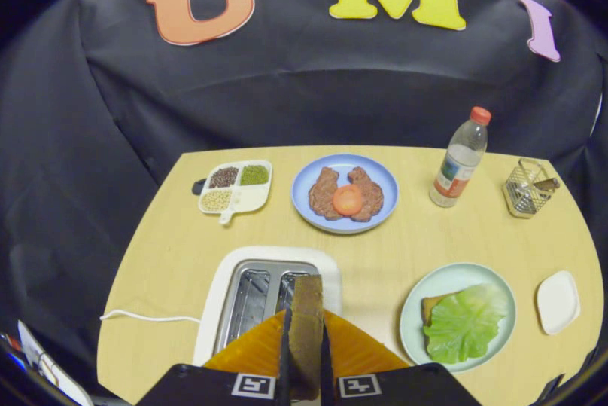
Set the gripper width for the blue plate at pixel [342, 161]: how wide is it? A rough figure will do. Tell me briefly. Approximately 21 centimeters.
Which one's nearer, the white divided tray at pixel [249, 195] or the green plate at pixel [456, 276]? Answer in a sentence. It's the green plate.
Can you tell how far the blue plate at pixel [342, 161] is from the camera? A rough figure will do. Tell me briefly. 52 centimeters or so.
